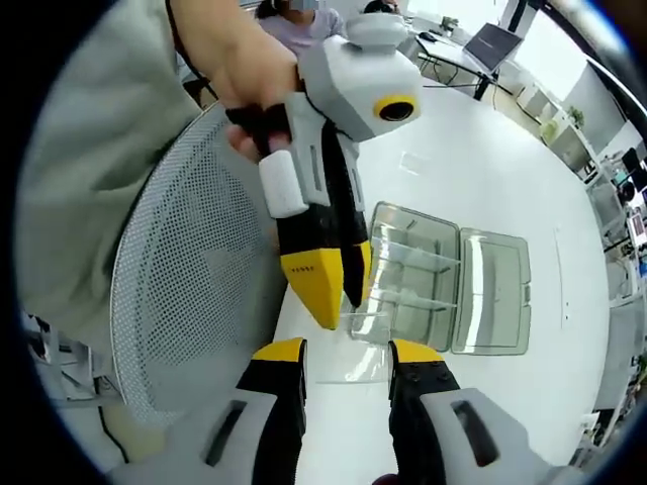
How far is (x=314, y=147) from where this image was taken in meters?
0.101

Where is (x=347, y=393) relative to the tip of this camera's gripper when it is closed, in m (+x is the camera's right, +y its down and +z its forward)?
(-0.002, 0.122, 0.083)

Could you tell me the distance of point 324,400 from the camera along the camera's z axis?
0.205m

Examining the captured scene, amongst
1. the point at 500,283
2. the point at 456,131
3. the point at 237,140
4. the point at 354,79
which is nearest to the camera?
the point at 354,79

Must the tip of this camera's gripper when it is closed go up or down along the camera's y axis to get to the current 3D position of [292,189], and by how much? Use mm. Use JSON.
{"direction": "up", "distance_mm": 81}

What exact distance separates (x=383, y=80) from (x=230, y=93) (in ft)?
0.343

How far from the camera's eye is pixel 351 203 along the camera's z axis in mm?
142

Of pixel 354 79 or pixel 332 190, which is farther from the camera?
pixel 332 190

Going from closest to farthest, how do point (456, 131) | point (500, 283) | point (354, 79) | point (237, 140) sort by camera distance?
point (354, 79), point (237, 140), point (500, 283), point (456, 131)

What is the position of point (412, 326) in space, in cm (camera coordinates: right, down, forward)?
(9.3, 10.3, 24.5)

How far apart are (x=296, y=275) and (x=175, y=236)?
0.465ft

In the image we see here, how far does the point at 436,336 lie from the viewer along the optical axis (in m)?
0.226

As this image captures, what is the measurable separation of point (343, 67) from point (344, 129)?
0.053 meters

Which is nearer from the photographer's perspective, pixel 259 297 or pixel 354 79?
pixel 354 79

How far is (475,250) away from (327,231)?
0.238 meters

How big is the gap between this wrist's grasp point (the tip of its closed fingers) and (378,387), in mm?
152

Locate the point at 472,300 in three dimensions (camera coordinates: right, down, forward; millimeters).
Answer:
(165, 69, 222)

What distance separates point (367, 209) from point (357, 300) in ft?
0.586

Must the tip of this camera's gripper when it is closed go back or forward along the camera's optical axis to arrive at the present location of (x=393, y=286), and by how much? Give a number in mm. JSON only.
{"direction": "forward", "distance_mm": 134}

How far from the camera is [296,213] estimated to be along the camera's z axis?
0.097m

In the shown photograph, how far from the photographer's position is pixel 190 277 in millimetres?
170

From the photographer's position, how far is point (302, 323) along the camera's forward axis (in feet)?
0.782

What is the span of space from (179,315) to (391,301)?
0.242 meters

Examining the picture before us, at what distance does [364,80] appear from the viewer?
83 mm

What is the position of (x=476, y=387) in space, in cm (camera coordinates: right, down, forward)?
(20.4, 21.2, 21.5)

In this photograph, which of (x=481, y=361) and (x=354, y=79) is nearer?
(x=354, y=79)

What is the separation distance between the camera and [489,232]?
0.245 meters
